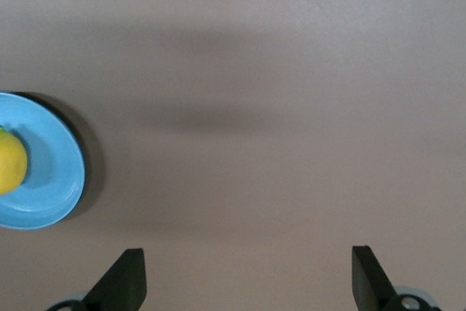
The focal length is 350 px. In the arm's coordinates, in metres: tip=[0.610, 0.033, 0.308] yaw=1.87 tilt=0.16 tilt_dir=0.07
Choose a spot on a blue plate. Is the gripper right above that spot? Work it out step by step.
Blue plate: pixel (56, 175)
Spot straight below the gripper: (271, 104)
Error right in the picture ≈ -0.303 m
Error up in the picture ≈ -0.099 m
Picture right, in the arm's axes = (cos(yaw), sin(yaw)) = (cos(1.87), sin(1.87)) = (-0.295, 0.956)
Picture up, in the arm's axes = (-sin(yaw), cos(yaw)) = (-0.956, -0.295)
Move = error right × picture right + error up × picture up = -0.303 × (-0.295, 0.956) + (-0.099) × (-0.956, -0.295) = (0.184, -0.260) m
Goal = tip + move = (0.610, 0.033) + (0.184, -0.260) = (0.794, -0.227) m
Distance to move = √(0.184² + (-0.260)²) = 0.319 m
Lined up (within 0.02 m)? 0.319 ≥ 0.02, so no
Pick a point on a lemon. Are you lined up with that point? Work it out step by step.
Lemon: pixel (0, 161)
Spot straight below the gripper: (271, 104)
Error right in the picture ≈ -0.339 m
Error up in the picture ≈ -0.059 m
Picture right, in the arm's axes = (cos(yaw), sin(yaw)) = (cos(1.87), sin(1.87)) = (-0.295, 0.956)
Picture up, in the arm's axes = (-sin(yaw), cos(yaw)) = (-0.956, -0.295)
Move = error right × picture right + error up × picture up = -0.339 × (-0.295, 0.956) + (-0.059) × (-0.956, -0.295) = (0.156, -0.307) m
Goal = tip + move = (0.610, 0.033) + (0.156, -0.307) = (0.766, -0.274) m
Distance to move = √(0.156² + (-0.307)²) = 0.344 m
Lined up (within 0.02 m)? 0.344 ≥ 0.02, so no
